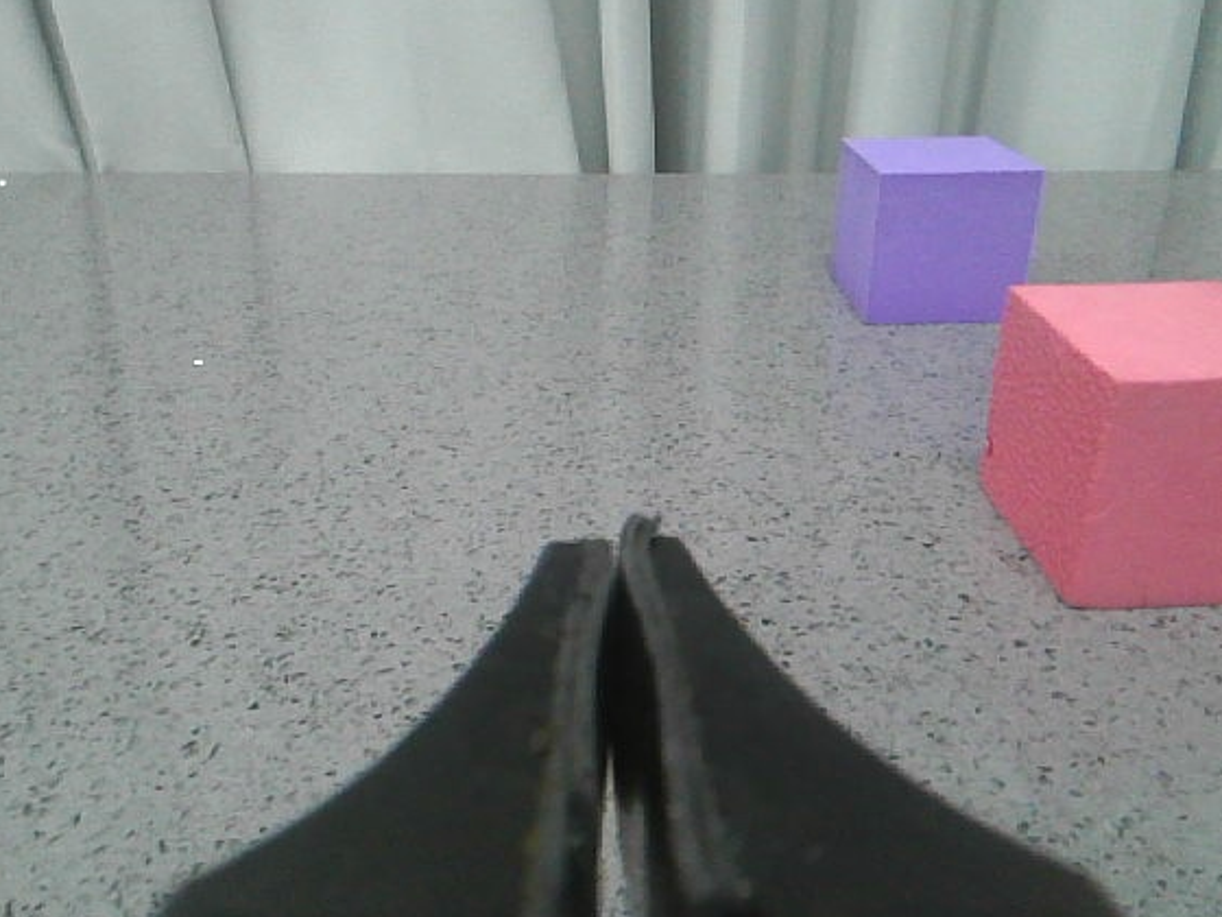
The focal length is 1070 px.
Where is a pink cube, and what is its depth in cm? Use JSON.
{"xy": [1144, 463], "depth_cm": 23.6}
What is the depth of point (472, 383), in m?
0.370
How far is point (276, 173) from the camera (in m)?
0.643
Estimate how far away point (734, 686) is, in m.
0.085
